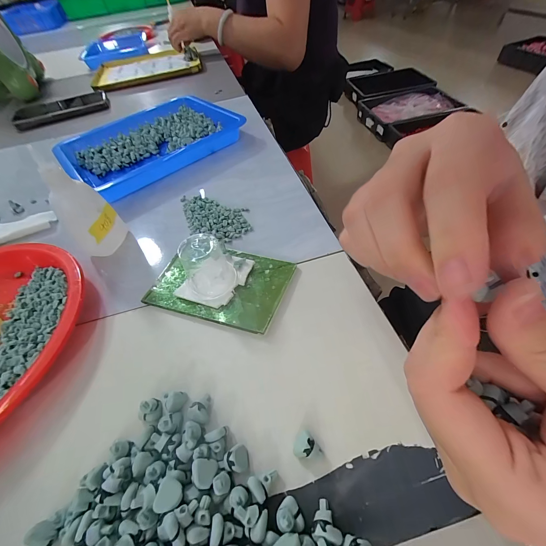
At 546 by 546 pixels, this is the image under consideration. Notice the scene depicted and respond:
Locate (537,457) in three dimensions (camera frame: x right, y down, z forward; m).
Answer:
(0.081, 0.056, 0.079)

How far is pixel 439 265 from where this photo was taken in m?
0.086

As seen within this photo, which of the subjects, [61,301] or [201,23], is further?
[201,23]

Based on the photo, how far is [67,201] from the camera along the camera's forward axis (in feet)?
0.675

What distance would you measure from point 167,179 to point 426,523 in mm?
353

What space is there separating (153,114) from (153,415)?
420 mm

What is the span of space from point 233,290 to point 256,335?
40 millimetres

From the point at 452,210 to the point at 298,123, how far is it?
946 millimetres

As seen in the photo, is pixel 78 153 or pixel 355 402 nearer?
pixel 355 402

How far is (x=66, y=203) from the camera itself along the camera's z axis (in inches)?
8.13

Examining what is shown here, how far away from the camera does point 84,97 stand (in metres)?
0.523

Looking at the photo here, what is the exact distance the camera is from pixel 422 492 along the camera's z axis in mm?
119

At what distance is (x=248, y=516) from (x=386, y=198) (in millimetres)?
146

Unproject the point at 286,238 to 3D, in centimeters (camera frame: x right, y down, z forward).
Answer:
(1.2, -3.1, 23.1)

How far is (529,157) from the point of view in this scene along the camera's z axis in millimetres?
215

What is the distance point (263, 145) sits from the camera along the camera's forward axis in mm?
339

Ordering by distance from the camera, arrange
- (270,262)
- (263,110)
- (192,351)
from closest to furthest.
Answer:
(192,351) → (270,262) → (263,110)

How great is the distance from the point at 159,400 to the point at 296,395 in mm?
82

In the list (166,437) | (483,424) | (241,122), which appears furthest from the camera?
(241,122)

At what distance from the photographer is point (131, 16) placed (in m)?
1.178

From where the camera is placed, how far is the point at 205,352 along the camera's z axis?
17.1cm

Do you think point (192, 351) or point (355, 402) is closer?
point (355, 402)

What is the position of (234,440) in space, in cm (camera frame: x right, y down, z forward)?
(-2.1, 9.1, 13.9)
